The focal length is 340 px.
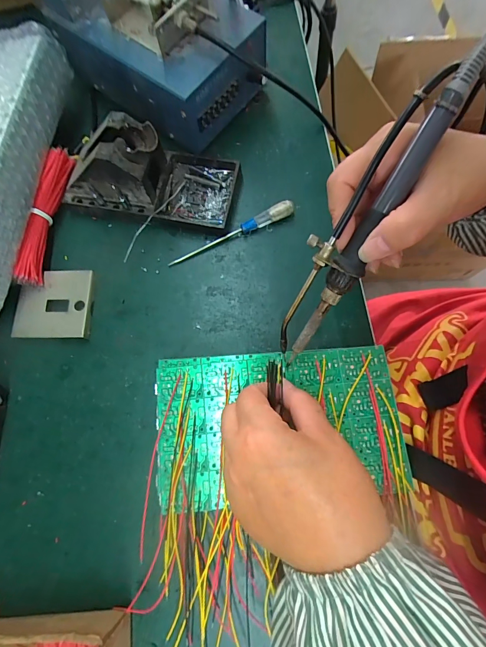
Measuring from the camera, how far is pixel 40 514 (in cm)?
26.8

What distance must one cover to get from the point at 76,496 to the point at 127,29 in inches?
15.86

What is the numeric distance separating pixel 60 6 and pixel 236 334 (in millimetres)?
337

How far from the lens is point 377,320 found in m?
0.420

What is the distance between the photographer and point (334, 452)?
0.179m

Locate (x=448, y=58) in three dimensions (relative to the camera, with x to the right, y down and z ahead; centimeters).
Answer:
(53.0, -68.5, 87.4)

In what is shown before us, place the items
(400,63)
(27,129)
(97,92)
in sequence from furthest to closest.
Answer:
1. (400,63)
2. (97,92)
3. (27,129)

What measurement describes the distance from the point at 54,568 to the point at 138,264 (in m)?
0.253

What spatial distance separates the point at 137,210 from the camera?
0.323m

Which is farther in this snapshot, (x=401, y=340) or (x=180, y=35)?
(x=401, y=340)

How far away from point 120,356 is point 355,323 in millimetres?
207

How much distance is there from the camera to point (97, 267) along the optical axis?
322mm

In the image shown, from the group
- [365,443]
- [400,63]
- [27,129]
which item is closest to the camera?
[365,443]

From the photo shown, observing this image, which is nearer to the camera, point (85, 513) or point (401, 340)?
point (85, 513)

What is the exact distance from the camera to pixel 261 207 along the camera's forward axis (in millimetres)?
331

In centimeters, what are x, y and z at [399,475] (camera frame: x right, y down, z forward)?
(10.7, 10.4, 23.2)

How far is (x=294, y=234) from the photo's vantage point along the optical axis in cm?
32.3

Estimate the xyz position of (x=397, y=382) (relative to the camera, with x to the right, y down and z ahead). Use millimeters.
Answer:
(155, 60, 341)

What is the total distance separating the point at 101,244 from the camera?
32.8 cm

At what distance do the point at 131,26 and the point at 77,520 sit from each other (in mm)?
423

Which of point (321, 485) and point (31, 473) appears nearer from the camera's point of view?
point (321, 485)

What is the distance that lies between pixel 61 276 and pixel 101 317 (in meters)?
0.053

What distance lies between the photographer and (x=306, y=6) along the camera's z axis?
0.429 meters
